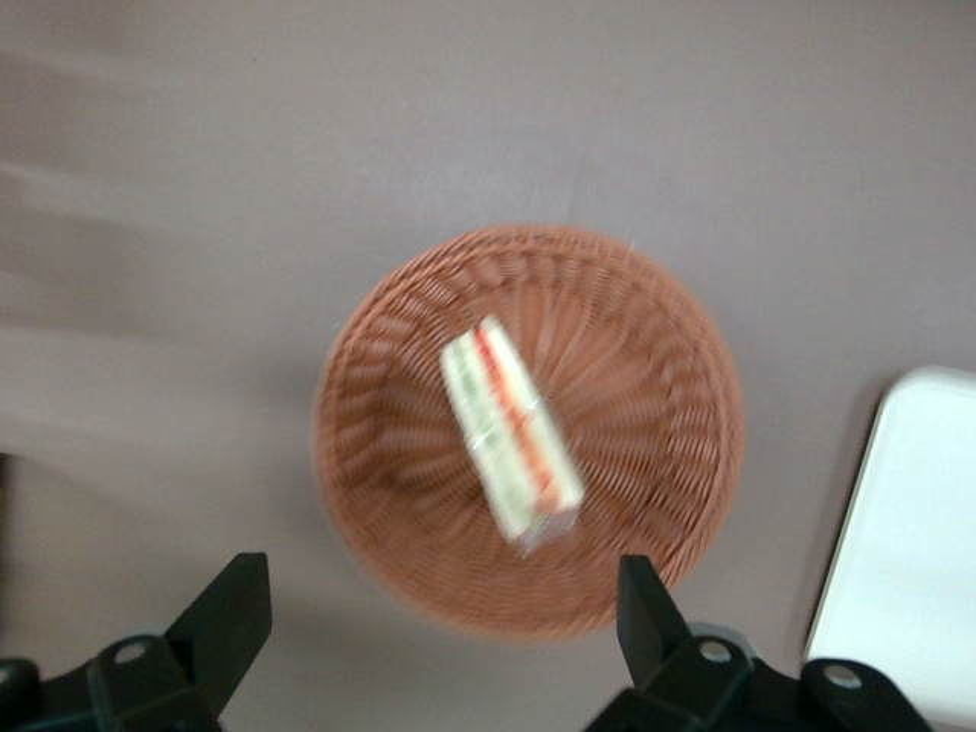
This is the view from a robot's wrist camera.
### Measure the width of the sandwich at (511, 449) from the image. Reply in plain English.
The physical width of the sandwich at (511, 449) comes out to 5.5 cm.

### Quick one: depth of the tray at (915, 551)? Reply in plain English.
The range from the camera to the tray at (915, 551) is 46.2 cm.

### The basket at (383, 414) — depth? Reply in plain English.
The image puts the basket at (383, 414) at a depth of 44.0 cm.

